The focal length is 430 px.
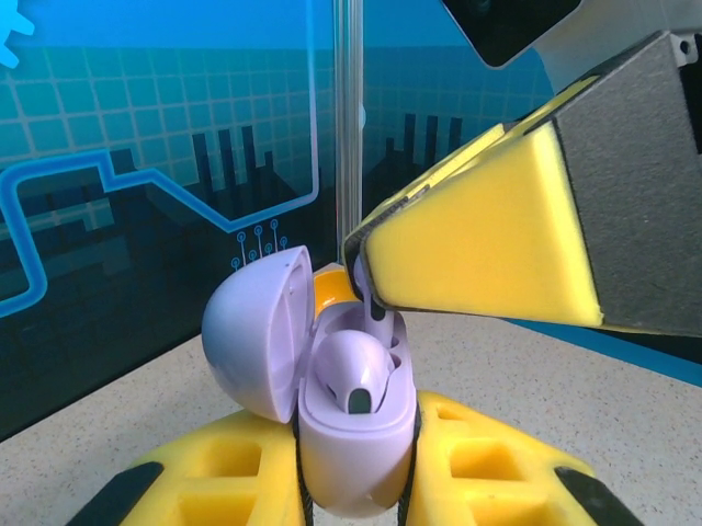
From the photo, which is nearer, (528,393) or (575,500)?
(575,500)

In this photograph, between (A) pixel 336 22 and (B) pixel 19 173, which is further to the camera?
(A) pixel 336 22

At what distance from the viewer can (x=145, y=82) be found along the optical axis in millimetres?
515

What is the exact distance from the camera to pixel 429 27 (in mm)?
671

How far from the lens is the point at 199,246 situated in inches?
24.98

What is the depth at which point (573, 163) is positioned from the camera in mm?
69

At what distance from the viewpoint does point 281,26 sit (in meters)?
0.653

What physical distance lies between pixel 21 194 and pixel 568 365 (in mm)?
698

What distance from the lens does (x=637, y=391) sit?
21.36 inches

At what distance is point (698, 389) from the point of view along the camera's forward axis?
54.6cm

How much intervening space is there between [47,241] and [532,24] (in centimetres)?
52.6

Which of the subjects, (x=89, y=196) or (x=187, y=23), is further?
(x=187, y=23)

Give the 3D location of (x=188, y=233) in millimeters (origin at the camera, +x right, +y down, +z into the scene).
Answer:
(-235, -41, 615)

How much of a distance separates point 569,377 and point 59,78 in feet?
2.313

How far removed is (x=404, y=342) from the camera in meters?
0.086

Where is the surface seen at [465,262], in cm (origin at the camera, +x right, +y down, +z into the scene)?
(2.0, 0.0, 7.6)

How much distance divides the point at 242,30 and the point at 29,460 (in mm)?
595

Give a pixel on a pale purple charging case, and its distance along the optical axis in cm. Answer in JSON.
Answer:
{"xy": [353, 444], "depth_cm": 6.3}
